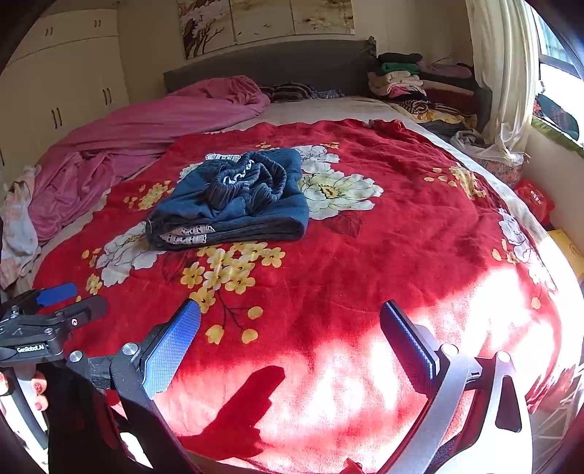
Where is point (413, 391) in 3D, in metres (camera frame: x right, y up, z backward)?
(0.084, -0.103, -0.108)

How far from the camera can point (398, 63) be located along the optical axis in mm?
1190

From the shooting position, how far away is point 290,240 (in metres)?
0.23

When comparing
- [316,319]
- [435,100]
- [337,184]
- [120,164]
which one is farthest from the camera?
[435,100]

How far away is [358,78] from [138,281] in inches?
86.59

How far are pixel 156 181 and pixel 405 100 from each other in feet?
5.46

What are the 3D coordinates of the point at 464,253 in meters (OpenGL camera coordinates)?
(0.185, -0.014, -0.185)

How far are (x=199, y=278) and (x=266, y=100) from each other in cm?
149.3

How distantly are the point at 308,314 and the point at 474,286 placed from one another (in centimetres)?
15.4

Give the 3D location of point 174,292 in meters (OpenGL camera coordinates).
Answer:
(-0.115, -0.053, -0.199)

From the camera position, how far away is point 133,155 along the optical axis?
612 mm

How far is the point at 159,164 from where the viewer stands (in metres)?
0.55

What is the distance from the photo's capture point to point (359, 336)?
145 mm

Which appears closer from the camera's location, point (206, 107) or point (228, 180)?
point (228, 180)

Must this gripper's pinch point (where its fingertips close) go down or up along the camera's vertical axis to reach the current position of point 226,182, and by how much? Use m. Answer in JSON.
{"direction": "up", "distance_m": 0.100}

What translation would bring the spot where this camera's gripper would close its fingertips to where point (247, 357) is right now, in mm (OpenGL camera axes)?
(-33, -51, -18)

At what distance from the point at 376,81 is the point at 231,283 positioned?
6.569 ft

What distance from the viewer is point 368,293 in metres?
0.17

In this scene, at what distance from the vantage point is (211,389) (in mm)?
130

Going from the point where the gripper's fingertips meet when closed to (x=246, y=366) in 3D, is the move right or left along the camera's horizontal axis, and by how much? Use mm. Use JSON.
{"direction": "left", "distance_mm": 32}

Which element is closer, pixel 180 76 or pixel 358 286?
pixel 358 286

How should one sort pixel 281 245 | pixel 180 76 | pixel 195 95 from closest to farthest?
pixel 281 245 < pixel 195 95 < pixel 180 76

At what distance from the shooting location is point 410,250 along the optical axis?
20.1 centimetres

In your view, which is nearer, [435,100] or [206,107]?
[206,107]

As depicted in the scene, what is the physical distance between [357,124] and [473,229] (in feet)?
1.78

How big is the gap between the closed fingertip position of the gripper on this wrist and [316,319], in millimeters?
46

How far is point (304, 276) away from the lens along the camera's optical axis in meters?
0.20
